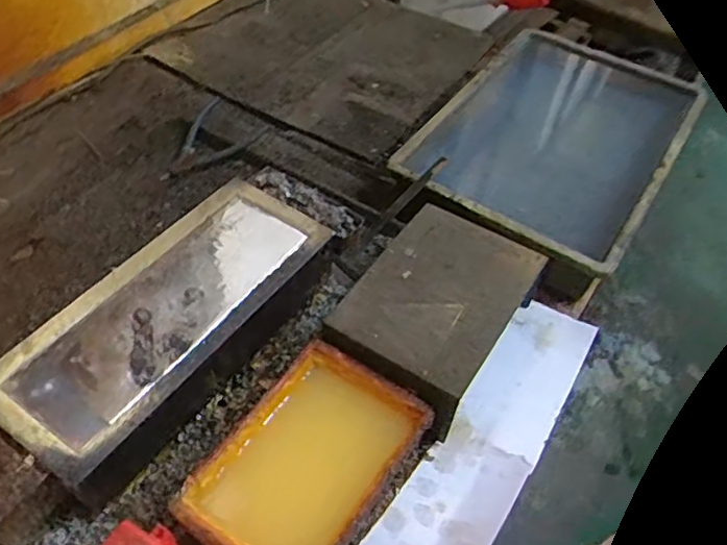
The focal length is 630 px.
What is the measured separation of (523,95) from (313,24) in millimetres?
409

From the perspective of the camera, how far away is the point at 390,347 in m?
0.567

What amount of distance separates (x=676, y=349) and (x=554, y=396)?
102.4cm

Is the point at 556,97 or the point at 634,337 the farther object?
the point at 634,337

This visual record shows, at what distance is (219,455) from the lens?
1.702 ft

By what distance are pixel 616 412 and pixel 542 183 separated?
82.4 centimetres

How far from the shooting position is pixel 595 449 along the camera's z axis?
4.512 ft

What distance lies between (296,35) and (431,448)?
77.4 centimetres

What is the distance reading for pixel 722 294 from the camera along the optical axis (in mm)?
1586

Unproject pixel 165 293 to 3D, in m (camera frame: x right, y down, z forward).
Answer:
(-0.188, 0.020, 0.595)

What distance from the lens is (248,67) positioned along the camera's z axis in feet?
3.318

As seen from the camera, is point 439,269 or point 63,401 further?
point 439,269

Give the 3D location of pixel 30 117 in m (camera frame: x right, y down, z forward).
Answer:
(-0.475, -0.222, 0.890)

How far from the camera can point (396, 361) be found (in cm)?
56.1

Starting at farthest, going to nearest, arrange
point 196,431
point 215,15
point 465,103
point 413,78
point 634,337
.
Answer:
point 634,337
point 215,15
point 413,78
point 465,103
point 196,431

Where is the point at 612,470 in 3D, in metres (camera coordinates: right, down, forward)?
(0.529, 0.421, 1.352)

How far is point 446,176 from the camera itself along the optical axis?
741 millimetres

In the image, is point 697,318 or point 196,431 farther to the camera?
point 697,318

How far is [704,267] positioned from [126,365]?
154.3 centimetres

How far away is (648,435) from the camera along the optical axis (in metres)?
1.407

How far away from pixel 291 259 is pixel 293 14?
0.631 m

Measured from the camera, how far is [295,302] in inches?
26.17

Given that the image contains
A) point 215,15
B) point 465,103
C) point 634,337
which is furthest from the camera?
point 634,337
